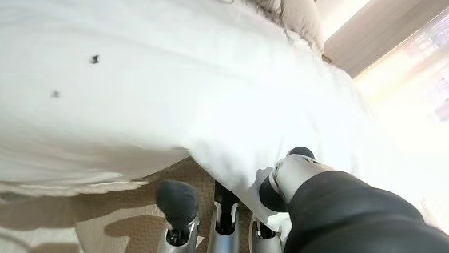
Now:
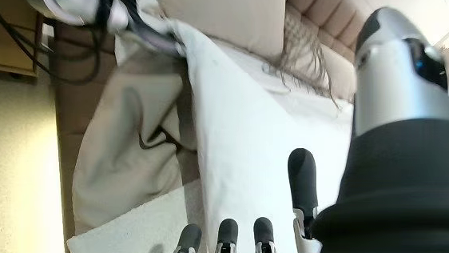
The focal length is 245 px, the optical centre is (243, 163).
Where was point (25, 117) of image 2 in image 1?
out of view
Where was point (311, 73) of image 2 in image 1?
out of view
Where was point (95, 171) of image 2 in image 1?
out of view
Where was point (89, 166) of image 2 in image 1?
out of view
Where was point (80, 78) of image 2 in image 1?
out of view
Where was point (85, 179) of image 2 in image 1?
out of view
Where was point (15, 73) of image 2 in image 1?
out of view
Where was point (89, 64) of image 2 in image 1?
out of view
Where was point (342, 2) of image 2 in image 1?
out of view
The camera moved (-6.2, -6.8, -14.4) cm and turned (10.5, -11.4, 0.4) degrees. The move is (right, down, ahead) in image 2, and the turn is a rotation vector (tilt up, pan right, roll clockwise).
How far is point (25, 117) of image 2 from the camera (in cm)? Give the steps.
Same point in image 1: out of view, so can't triangulate
Estimated depth ≈ 68.7 cm
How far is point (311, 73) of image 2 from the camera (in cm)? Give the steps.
Same point in image 1: out of view, so can't triangulate
Estimated depth ≈ 120.8 cm
